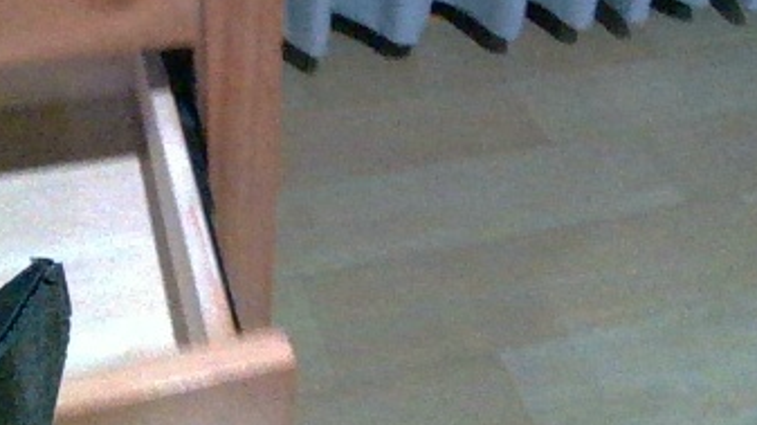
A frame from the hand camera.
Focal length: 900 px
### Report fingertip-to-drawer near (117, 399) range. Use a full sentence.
The separation between the fingertips and the drawer near (117, 399) measures 20.2 centimeters.

